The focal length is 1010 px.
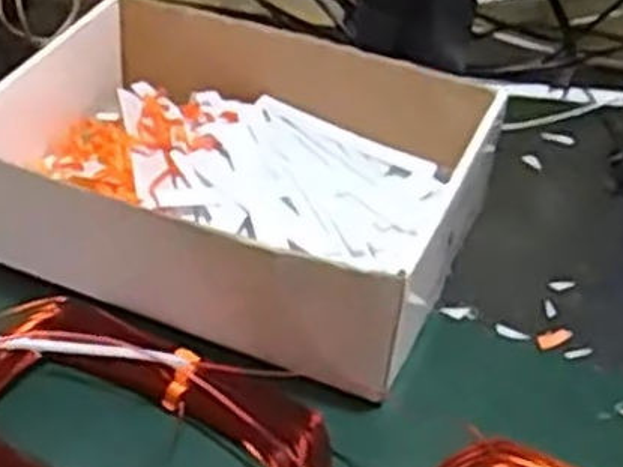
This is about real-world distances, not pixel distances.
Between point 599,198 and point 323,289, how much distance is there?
9.75 inches

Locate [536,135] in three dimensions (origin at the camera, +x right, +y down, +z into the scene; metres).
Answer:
(0.138, -0.059, 0.659)

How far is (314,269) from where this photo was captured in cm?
44.7

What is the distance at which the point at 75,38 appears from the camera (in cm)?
58.2

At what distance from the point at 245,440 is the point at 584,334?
7.56 inches

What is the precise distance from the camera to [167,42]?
62.4 centimetres

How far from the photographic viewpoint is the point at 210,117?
0.594 meters

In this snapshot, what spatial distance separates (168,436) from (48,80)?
22.6 centimetres

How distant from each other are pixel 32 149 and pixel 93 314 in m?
0.122

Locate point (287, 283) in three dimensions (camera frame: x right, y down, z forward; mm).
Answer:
(-11, 23, 457)

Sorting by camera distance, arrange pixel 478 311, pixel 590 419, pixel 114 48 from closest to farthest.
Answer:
pixel 590 419
pixel 478 311
pixel 114 48

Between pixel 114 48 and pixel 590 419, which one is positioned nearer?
pixel 590 419

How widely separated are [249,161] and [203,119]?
4.6cm

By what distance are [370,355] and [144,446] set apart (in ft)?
0.367

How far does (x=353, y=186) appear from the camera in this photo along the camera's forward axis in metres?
0.575

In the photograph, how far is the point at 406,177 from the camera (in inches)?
23.08

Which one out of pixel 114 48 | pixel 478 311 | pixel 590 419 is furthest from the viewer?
pixel 114 48

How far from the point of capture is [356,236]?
53.8 cm

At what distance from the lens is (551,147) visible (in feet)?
2.157

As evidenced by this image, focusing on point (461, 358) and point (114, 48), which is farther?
point (114, 48)

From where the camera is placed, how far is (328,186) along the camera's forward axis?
1.868 ft

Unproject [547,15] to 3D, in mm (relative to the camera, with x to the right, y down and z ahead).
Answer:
(159, -147, 732)
